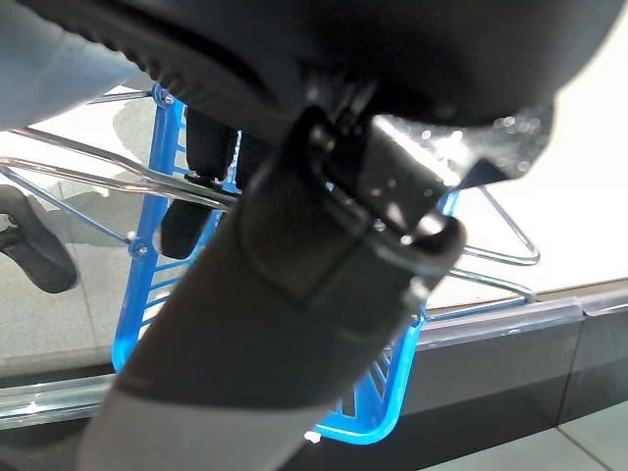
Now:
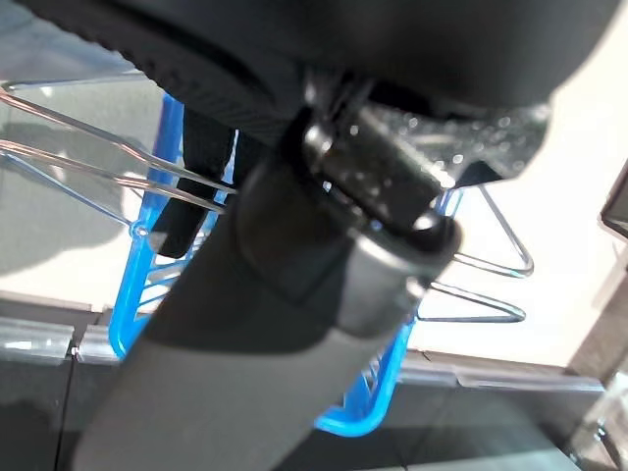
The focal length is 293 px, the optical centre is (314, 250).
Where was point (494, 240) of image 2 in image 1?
[569, 143]
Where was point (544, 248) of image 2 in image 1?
out of view
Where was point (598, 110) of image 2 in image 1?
out of view
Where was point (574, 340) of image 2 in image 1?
out of view
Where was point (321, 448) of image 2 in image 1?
[452, 427]
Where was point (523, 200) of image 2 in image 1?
[587, 86]
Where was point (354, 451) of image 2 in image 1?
[490, 422]
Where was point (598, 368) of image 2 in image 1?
out of view
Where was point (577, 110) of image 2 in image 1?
out of view
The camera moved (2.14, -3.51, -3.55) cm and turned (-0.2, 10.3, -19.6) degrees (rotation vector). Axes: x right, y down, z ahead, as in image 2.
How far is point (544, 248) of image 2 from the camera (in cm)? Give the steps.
Match in image 1: out of view, so can't triangulate
Estimated depth ~ 94.9 cm
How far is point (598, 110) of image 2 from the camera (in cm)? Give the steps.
Match in image 1: out of view, so can't triangulate
Estimated depth ~ 81.5 cm
